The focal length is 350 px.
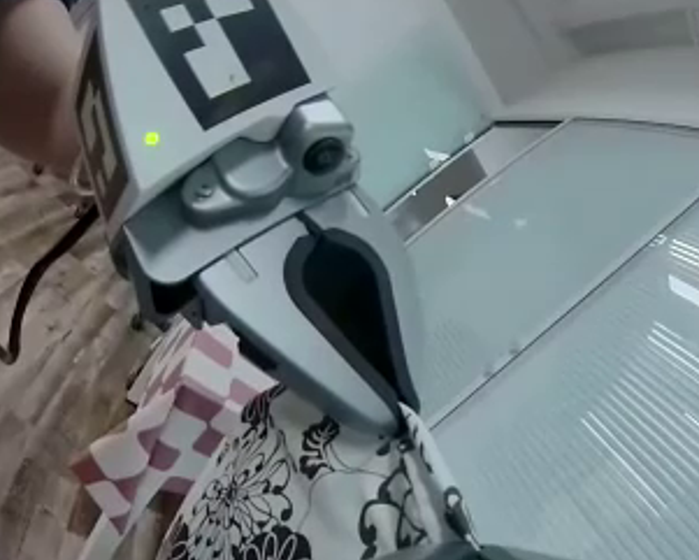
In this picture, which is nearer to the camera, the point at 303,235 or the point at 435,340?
the point at 303,235

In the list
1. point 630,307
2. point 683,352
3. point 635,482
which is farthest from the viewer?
point 630,307

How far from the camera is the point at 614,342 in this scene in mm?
666

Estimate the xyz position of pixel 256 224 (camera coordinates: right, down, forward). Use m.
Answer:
(-0.039, -0.023, 0.155)

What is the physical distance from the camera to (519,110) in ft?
7.94

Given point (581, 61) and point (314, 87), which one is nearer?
point (314, 87)

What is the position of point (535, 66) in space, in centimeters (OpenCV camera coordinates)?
(139.5, -190.8, 259.9)

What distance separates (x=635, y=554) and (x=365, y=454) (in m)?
0.62

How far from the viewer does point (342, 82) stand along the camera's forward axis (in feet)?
8.24

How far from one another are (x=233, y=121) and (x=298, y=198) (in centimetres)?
4.5

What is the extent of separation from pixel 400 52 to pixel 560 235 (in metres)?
2.09

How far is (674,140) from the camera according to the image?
1021 mm

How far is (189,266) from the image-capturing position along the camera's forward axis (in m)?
0.14

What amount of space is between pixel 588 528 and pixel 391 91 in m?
2.83

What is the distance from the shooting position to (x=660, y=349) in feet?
1.84

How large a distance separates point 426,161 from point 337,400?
2.85 m

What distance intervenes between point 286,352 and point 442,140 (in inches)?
114.52

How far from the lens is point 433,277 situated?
4.807 ft

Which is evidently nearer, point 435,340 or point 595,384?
point 595,384

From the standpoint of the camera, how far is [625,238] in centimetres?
85.9

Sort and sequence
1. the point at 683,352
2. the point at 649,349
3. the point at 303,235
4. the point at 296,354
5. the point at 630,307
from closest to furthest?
the point at 296,354, the point at 303,235, the point at 683,352, the point at 649,349, the point at 630,307

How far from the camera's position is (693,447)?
0.38 meters

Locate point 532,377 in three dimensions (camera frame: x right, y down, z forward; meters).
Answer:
(0.455, 0.236, 0.771)
